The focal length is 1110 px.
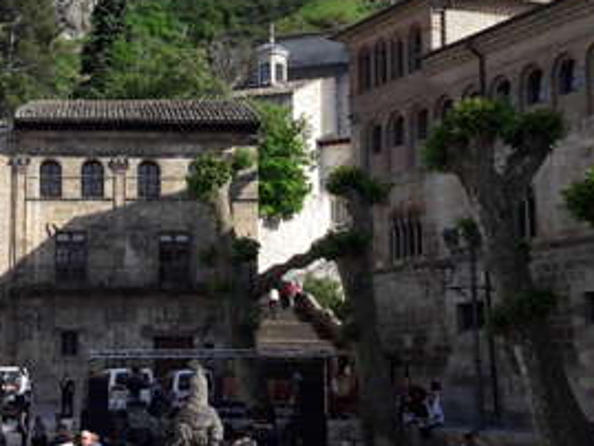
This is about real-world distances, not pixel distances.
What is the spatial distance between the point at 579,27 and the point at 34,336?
23131mm

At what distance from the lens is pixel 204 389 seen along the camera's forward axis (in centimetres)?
1810

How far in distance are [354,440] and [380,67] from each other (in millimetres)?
14800

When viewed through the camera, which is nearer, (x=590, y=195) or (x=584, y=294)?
(x=590, y=195)

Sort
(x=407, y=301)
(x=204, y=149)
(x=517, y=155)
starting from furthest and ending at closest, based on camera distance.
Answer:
(x=204, y=149) → (x=407, y=301) → (x=517, y=155)

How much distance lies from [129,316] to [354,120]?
11612 mm

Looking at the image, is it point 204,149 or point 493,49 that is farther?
point 204,149

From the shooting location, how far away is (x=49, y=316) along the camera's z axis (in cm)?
4267

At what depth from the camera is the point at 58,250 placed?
143 ft

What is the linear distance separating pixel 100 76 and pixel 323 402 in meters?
42.4

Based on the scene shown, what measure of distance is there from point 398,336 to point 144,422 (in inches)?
489

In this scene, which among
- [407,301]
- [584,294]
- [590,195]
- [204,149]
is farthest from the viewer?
[204,149]

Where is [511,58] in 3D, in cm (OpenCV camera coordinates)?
(611, -476, 3343)

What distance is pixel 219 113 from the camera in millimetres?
45341

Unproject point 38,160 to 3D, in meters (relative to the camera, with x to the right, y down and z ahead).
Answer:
(-10.35, -2.53, 43.88)

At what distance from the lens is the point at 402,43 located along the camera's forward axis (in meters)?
38.2

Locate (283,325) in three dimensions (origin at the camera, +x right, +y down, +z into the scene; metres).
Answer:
(-0.60, 4.37, 47.83)

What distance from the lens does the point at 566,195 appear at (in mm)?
19831

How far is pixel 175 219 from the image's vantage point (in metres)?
44.4

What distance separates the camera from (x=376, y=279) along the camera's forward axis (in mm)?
39205

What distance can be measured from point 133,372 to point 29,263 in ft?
44.8

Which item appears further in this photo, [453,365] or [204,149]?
[204,149]

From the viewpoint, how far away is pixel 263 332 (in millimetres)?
46868
